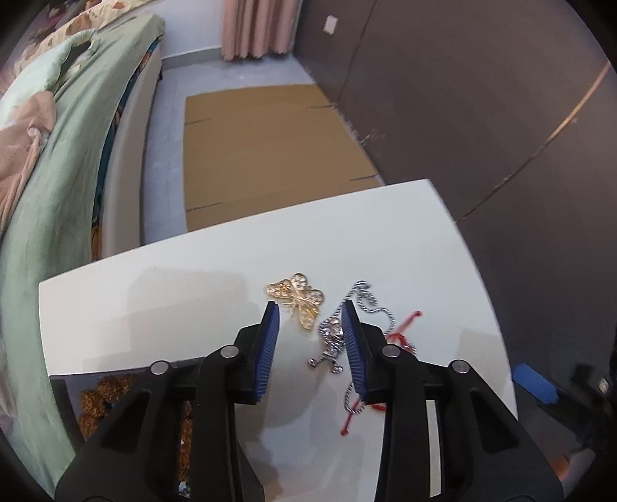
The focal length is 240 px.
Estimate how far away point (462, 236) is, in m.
0.569
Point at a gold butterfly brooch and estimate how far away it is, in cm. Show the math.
Position in the image: (294, 290)
Opposite edges: (281, 280), (318, 314)
Size in pixels = √((318 - 281)² + (314 - 280)²) = 50 px
Real size ≈ 3.6 cm
Depth = focal length · real size / size in pixels = 240 · 3.6 / 50 = 17.3 cm
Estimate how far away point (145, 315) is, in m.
0.140
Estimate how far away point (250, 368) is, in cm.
7.2
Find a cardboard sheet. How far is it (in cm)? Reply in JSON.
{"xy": [262, 148], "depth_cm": 80.8}
